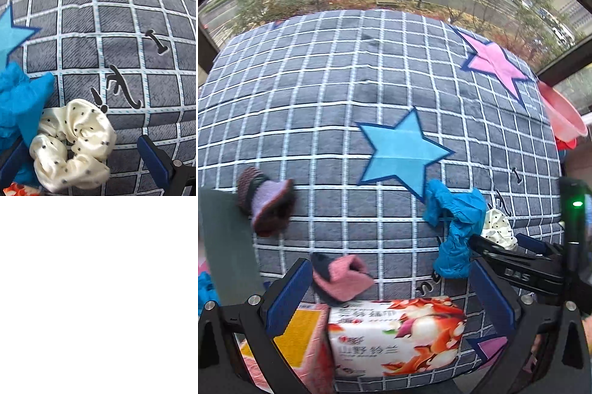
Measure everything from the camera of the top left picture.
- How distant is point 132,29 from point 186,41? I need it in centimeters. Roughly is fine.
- 6 cm
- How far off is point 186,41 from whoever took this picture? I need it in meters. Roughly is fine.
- 0.11 m
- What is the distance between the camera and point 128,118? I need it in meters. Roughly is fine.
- 0.12 m
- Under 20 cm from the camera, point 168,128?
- Yes
